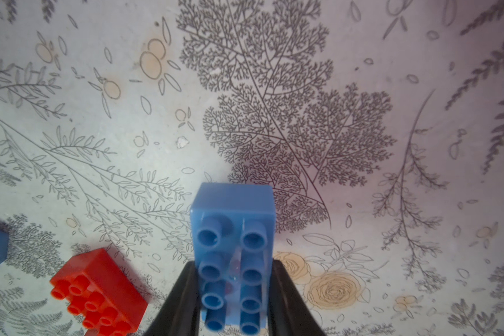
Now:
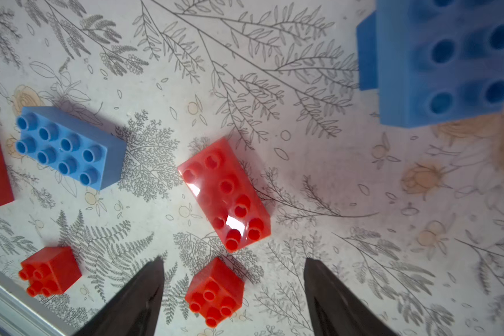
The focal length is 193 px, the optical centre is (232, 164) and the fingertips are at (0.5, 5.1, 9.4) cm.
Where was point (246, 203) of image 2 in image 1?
[111, 315]
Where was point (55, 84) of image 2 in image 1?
out of view
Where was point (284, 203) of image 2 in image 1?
[158, 297]
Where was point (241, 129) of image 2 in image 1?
[118, 245]
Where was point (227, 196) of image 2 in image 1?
[93, 311]
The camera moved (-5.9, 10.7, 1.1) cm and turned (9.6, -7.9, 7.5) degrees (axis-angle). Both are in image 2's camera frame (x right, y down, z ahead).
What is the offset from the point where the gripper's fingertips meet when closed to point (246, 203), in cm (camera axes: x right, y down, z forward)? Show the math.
Match in image 1: (111, 315)
Lens distortion: small
Corrected for the turn = (111, 315) rotated by (-9.6, 7.9, -7.5) degrees = (153, 376)
Parallax in y = 376 − 203 = 173 px
Pixels from centre = 376 − 164 = 212 px
Depth = (focal length × move down − pixels from centre × move ahead) ÷ parallax = (193 × 10.7 − 212 × 1.1) ÷ 173 = (2065.1 − 233.2) ÷ 173 = 1831.9 ÷ 173 = 10.6 cm
Right of the camera = (x − centre x) × depth ÷ focal length = (246 − 232) × 10.6 ÷ 193 = 0.8 cm
Down from the camera = (y − centre y) × depth ÷ focal length = (203 − 164) × 10.6 ÷ 193 = 2.1 cm
Offset = (right, down, depth) − fingertips = (0.8, 2.1, 10.6) − (0.5, 5.1, 9.4) = (0.3, -3.0, 1.2) cm
Between the fingers? no
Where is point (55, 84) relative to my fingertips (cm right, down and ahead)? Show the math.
Match in image 1: out of view, so can't triangulate
Depth ≈ 13.7 cm
Right of the camera ≈ -12.6 cm
Down from the camera ≈ -5.3 cm
Offset = (right, down, depth) − fingertips = (-12.6, -5.3, 13.7) − (0.5, 5.1, 9.4) = (-13.1, -10.4, 4.3) cm
Between the fingers? no
